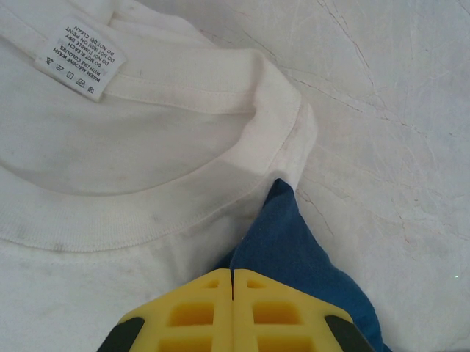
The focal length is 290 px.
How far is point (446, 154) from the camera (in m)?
0.211
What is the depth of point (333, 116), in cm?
18.5
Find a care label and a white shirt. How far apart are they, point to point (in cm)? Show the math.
Care label: at (79, 61), depth ≈ 11.5 cm
White shirt: at (110, 147), depth ≈ 11.7 cm
Difference across the image ≈ 3.7 cm
Depth difference = 11.7 - 11.5 = 0.2 cm
Total distance = √(difference across the image² + depth difference²) = √(3.7² + 0.2²) = 3.7 cm
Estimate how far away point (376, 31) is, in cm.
19.2
